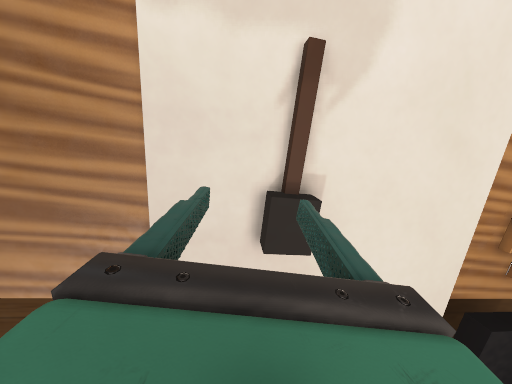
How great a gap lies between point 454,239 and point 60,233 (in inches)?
40.38

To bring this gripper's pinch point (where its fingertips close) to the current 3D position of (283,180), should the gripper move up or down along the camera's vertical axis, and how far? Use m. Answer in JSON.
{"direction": "up", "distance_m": 0.039}

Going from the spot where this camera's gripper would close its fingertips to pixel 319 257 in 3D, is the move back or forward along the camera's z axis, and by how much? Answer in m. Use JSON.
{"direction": "back", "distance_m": 0.069}

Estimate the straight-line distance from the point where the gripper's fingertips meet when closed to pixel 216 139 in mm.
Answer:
244

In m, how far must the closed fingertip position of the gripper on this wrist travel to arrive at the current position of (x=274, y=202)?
0.177

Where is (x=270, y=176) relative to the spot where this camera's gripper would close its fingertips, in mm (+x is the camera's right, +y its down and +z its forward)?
(35, -49, 227)

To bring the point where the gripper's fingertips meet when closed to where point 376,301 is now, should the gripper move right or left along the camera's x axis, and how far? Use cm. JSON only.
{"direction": "right", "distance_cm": 4.6}

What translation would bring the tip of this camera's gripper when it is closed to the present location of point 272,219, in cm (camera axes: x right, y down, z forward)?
(3.6, 4.4, 18.1)

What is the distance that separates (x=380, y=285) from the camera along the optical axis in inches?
3.04

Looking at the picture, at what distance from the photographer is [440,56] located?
0.418 metres

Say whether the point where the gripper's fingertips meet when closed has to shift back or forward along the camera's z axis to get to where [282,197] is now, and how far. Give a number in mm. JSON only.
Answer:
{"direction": "forward", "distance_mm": 173}

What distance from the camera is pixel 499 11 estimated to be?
411mm

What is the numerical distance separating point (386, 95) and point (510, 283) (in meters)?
0.812

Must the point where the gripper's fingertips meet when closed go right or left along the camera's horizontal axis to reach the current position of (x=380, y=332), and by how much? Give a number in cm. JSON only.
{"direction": "right", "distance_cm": 4.0}

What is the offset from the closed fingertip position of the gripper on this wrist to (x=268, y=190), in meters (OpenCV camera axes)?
(0.031, -0.016, 0.235)

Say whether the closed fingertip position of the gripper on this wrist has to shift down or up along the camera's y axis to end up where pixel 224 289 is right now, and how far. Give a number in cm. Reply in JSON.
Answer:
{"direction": "down", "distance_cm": 2.1}

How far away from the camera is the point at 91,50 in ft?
1.126

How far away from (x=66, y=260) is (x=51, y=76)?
0.384 m

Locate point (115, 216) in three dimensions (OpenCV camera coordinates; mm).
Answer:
(-315, 55, 420)

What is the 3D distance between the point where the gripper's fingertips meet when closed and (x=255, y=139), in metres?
0.239
